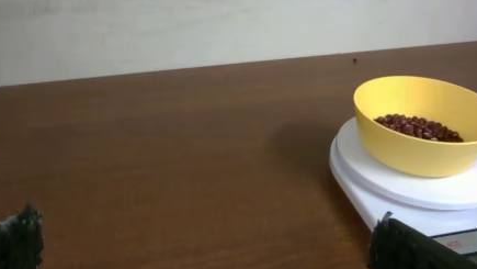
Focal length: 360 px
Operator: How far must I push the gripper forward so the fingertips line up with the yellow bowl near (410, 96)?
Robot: About 0.269 m along the axis.
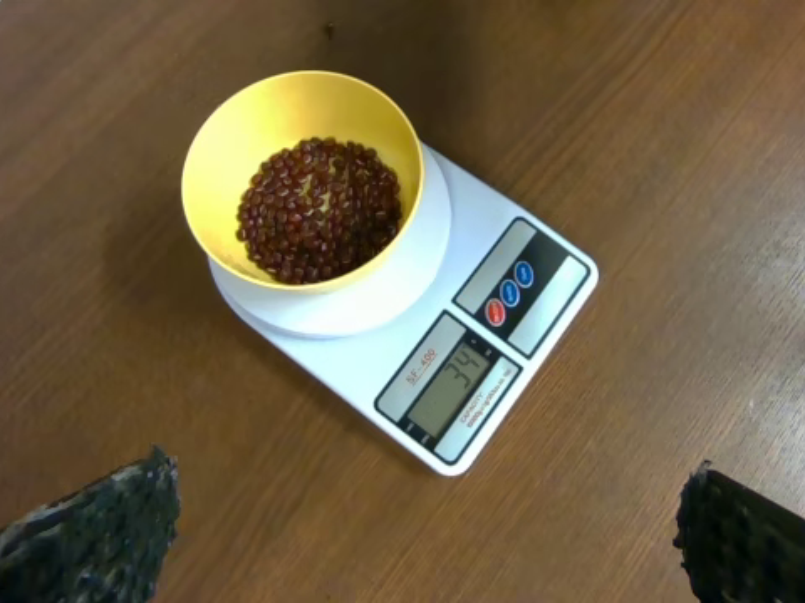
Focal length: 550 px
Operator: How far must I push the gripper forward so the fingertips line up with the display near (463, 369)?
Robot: About 0.188 m along the axis.
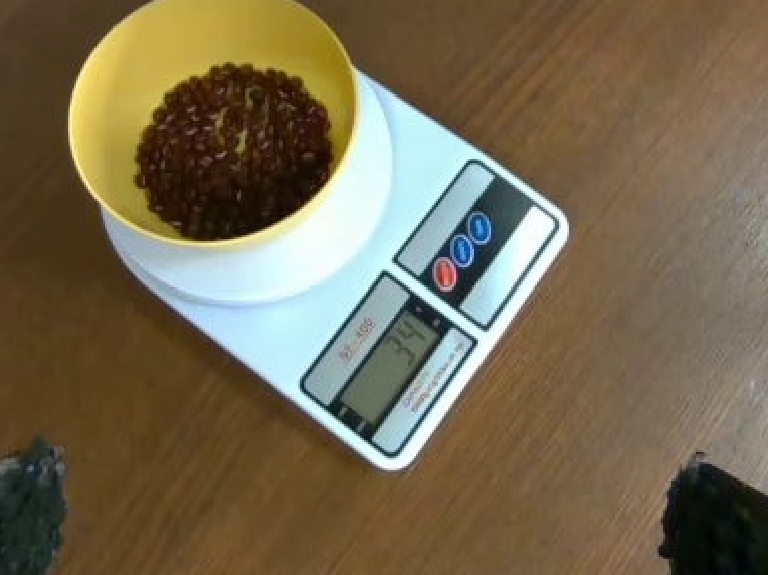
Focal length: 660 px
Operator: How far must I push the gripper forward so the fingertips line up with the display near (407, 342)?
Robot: About 0.188 m along the axis.
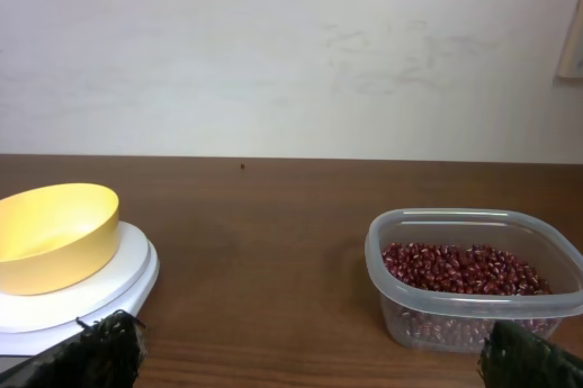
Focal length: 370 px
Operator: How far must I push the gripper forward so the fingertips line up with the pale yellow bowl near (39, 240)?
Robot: About 0.225 m along the axis.
